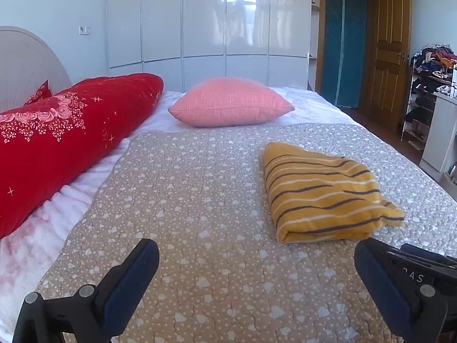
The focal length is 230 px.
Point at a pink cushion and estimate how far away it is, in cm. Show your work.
Location: (230, 103)
Edge pixels: (172, 105), (285, 98)
Apparent size = sqrt((285 - 172)^2 + (105 - 98)^2) = 113 px
Physical size: about 38.2 cm
Depth = focal length * physical size / apparent size = 230 * 38.2 / 113 = 77.8 cm
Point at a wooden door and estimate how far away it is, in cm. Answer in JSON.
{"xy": [388, 52], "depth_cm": 236.6}
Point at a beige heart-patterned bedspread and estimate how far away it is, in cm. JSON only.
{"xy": [203, 221], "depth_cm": 38.4}
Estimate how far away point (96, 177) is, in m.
0.49
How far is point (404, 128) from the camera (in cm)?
221.3
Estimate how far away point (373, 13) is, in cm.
246.1
